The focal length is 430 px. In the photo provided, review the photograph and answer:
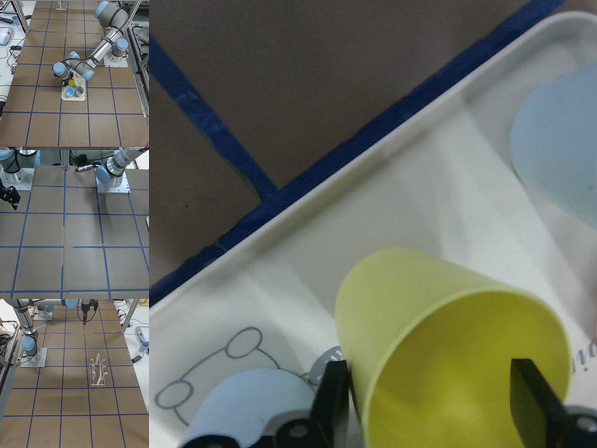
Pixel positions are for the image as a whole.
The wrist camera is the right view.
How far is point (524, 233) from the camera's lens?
0.217 meters

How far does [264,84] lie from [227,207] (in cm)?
5.6

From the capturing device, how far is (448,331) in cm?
19.5

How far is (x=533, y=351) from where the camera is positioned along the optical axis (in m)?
0.163

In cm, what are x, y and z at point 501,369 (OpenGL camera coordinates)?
(5.2, -5.9, -17.3)

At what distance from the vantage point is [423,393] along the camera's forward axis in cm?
18.7

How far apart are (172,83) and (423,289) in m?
0.130

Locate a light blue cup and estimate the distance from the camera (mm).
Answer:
(234, 416), 169 mm

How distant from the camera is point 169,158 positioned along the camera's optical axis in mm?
186

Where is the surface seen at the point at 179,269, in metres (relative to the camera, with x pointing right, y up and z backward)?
(-0.086, -0.021, -0.198)

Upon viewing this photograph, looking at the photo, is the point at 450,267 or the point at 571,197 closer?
the point at 571,197

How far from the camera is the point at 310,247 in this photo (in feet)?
0.665

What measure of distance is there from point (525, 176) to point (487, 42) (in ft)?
0.210

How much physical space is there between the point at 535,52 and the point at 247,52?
12.7 cm

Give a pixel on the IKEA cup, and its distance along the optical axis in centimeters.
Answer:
(411, 317), 13.5 centimeters

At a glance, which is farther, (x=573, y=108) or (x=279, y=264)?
(x=279, y=264)

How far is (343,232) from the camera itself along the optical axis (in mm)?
204

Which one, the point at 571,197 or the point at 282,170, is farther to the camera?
the point at 282,170

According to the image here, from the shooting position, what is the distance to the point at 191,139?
186mm
